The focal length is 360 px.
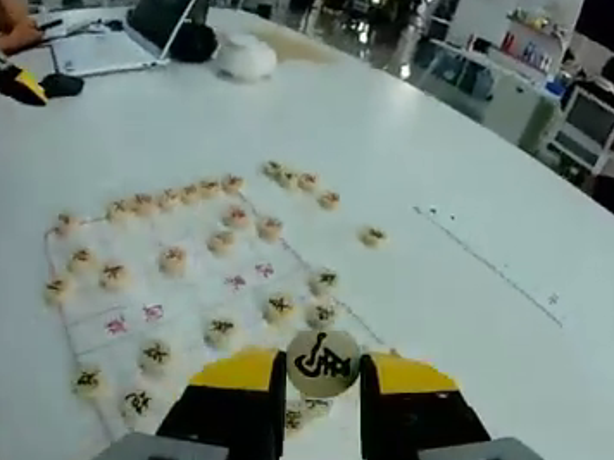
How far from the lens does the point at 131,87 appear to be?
632 millimetres

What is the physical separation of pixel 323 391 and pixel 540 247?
21.87 inches

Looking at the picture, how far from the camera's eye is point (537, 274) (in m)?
0.461

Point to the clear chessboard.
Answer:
(194, 293)

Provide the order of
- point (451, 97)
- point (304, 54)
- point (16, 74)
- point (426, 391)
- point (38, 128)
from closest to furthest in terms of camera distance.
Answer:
point (426, 391) < point (16, 74) < point (38, 128) < point (304, 54) < point (451, 97)

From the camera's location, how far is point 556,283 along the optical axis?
45.5cm

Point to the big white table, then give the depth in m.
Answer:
[504,352], 0.343 m

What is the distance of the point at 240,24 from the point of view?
131.8cm

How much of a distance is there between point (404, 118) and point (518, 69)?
3267 millimetres

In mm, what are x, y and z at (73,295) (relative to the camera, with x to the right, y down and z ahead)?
(-212, 67, 280)

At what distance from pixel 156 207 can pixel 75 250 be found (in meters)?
0.112

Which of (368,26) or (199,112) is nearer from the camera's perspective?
(199,112)

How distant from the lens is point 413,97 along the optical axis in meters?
0.997

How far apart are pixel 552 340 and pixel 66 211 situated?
1.959 feet

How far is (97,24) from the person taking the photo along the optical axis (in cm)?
88.8

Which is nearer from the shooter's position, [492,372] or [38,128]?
[492,372]

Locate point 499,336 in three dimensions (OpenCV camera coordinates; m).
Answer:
(0.214, 0.128, 0.360)

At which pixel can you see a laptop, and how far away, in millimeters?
[162, 16], 743 millimeters

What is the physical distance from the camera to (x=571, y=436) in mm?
259

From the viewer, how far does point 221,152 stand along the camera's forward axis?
52.1 cm

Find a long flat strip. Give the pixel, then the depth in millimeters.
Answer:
[487, 266], 452 millimeters
